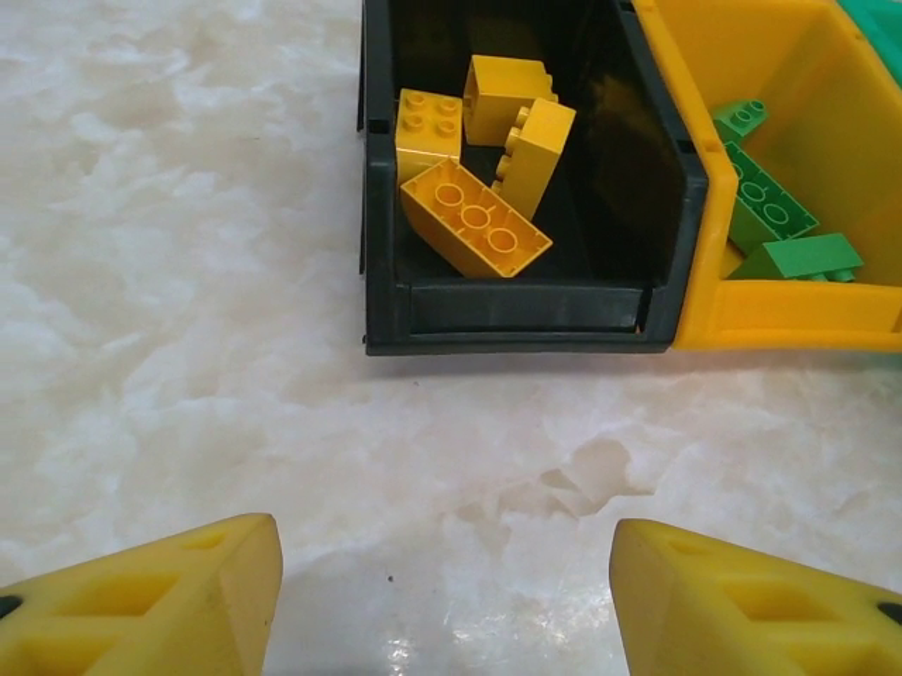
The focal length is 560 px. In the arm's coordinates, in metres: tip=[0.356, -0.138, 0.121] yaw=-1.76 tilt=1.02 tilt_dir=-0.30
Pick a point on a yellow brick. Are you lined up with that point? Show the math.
Yellow brick: pixel (540, 133)
Where the gripper would land if lowered vertically: (382, 612)
Error right in the picture: about 0.049 m
Error up in the picture: about 0.180 m
Picture right, in the arm's axes = (cos(yaw), sin(yaw)) = (cos(-1.76), sin(-1.76)) = (-0.188, -0.982)
Picture up, in the arm's axes = (-sin(yaw), cos(yaw)) = (0.982, -0.188)
Move = error right * picture right + error up * picture up = 0.049 * (-0.188, -0.982) + 0.180 * (0.982, -0.188) = (0.168, -0.082) m
New position = tip + move = (0.356, -0.138) + (0.168, -0.082) = (0.524, -0.220) m
Distance to move = sqrt(0.168^2 + (-0.082)^2) = 0.187 m
Lined up (within 0.02 m)? 0.187 >= 0.02, so no
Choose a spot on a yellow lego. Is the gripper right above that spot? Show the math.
Yellow lego: pixel (465, 221)
Where the gripper would land if lowered vertically: (382, 612)
Error right in the picture: about 0.023 m
Error up in the picture: about 0.150 m
Picture right, in the arm's axes = (cos(yaw), sin(yaw)) = (cos(-1.76), sin(-1.76)) = (-0.188, -0.982)
Picture up, in the arm's axes = (-sin(yaw), cos(yaw)) = (0.982, -0.188)
Move = error right * picture right + error up * picture up = 0.023 * (-0.188, -0.982) + 0.150 * (0.982, -0.188) = (0.143, -0.051) m
New position = tip + move = (0.356, -0.138) + (0.143, -0.051) = (0.499, -0.189) m
Distance to move = sqrt(0.143^2 + (-0.051)^2) = 0.152 m
Lined up (within 0.02 m)? 0.152 >= 0.02, so no
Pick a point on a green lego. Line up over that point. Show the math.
Green lego: pixel (825, 257)
Where the gripper would land if lowered vertically: (382, 612)
Error right in the picture: about 0.187 m
Error up in the picture: about 0.147 m
Picture right, in the arm's axes = (cos(yaw), sin(yaw)) = (cos(-1.76), sin(-1.76)) = (-0.188, -0.982)
Picture up, in the arm's axes = (-sin(yaw), cos(yaw)) = (0.982, -0.188)
Move = error right * picture right + error up * picture up = 0.187 * (-0.188, -0.982) + 0.147 * (0.982, -0.188) = (0.109, -0.211) m
New position = tip + move = (0.356, -0.138) + (0.109, -0.211) = (0.465, -0.349) m
Distance to move = sqrt(0.109^2 + (-0.211)^2) = 0.237 m
Lined up before the move (within 0.02 m)? 0.237 >= 0.02, so no
